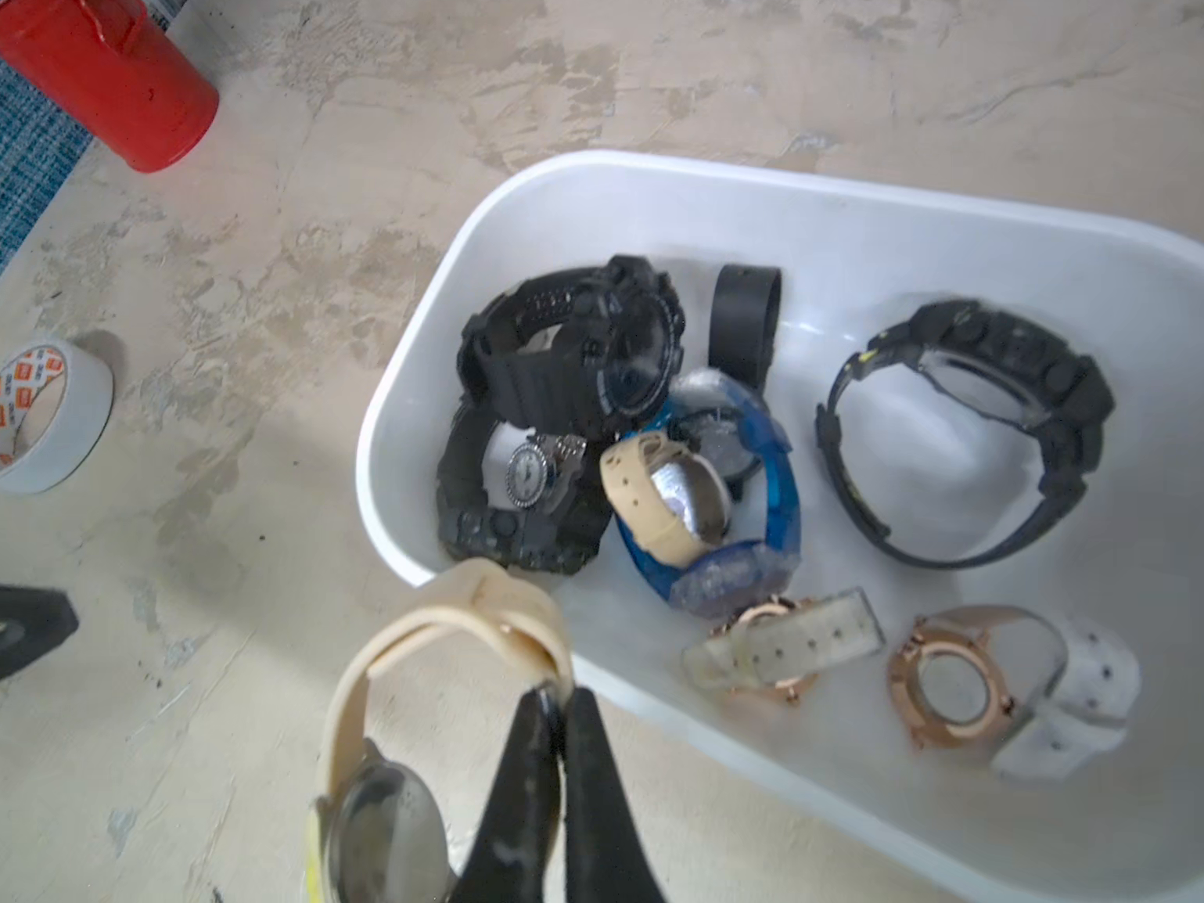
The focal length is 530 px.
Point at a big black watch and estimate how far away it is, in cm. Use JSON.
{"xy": [570, 355], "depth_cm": 16.1}
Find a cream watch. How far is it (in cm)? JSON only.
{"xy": [1050, 731], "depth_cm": 11.8}
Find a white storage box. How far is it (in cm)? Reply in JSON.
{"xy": [1175, 558], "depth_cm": 14.1}
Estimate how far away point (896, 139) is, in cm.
25.0
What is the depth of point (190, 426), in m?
0.314
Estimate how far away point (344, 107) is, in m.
0.379
